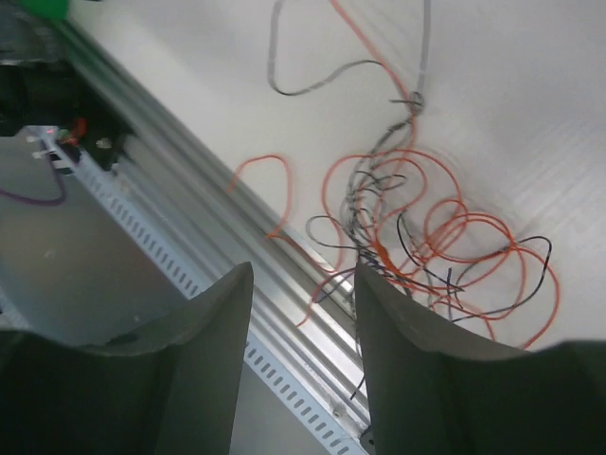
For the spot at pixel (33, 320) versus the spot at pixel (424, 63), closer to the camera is the spot at pixel (424, 63).
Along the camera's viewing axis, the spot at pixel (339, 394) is 15.1 in out.
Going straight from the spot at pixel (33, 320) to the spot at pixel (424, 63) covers 27.4 in.
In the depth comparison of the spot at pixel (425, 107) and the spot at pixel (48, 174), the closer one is the spot at pixel (425, 107).
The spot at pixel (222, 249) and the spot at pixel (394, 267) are 7.3 in apart.
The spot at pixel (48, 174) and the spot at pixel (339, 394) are 18.8 in apart.
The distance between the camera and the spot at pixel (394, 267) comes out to 13.1 in.
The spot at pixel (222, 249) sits 16.0 in from the camera.
